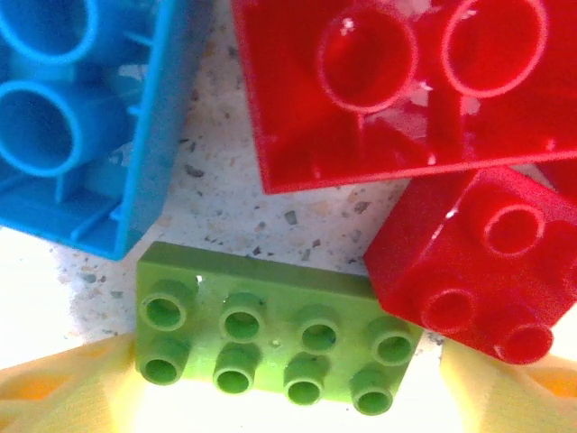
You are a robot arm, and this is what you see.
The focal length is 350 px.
Of the upturned blue brick at pixel x=82, y=118 and the lime eight-stud brick at pixel x=280, y=346, the more distant from the viewpoint is the lime eight-stud brick.
Between the upturned blue brick at pixel x=82, y=118 and the lime eight-stud brick at pixel x=280, y=346, the distance is 6 cm.
From where the picture was taken, the surface at x=390, y=317 is about 7 cm away.
